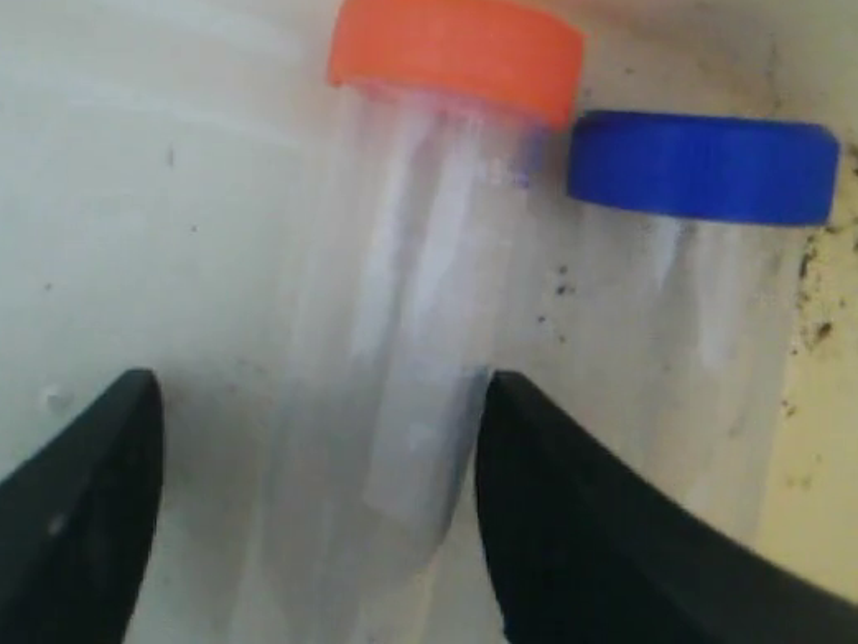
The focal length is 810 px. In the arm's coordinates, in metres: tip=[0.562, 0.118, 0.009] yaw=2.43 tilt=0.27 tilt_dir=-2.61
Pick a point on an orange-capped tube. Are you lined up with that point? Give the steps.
Orange-capped tube: at (414, 331)
Spot straight below the gripper: (324, 428)
Error right in the image ≈ 0.012 m
Error up in the image ≈ 0.015 m
Image right, in the arm's axes = (cos(yaw), sin(yaw)) = (cos(2.43), sin(2.43)) = (-0.757, 0.653)
Image up, in the arm's axes = (-sin(yaw), cos(yaw)) = (-0.653, -0.757)
Move = error right × image right + error up × image up = 0.012 × (-0.757, 0.653) + 0.015 × (-0.653, -0.757) = (-0.019, -0.004) m
Target = tip + move = (0.562, 0.118) + (-0.019, -0.004) = (0.543, 0.114) m
Length of the move = √((-0.019)² + (-0.004)²) = 0.019 m
Lined up (within 0.02 m)? 0.019 < 0.02, so yes
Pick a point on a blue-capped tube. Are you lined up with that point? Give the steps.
Blue-capped tube: at (702, 300)
Spot straight below the gripper: (324, 428)
Error right in the image ≈ 0.056 m
Error up in the image ≈ 0.019 m
Image right, in the arm's axes = (cos(yaw), sin(yaw)) = (cos(2.43), sin(2.43)) = (-0.757, 0.653)
Image up, in the arm's axes = (-sin(yaw), cos(yaw)) = (-0.653, -0.757)
Move = error right × image right + error up × image up = 0.056 × (-0.757, 0.653) + 0.019 × (-0.653, -0.757) = (-0.055, 0.022) m
Target = tip + move = (0.562, 0.118) + (-0.055, 0.022) = (0.507, 0.140) m
Length of the move = √((-0.055)² + 0.022²) = 0.059 m
Lined up (within 0.02 m)? 0.059 ≥ 0.02, so no
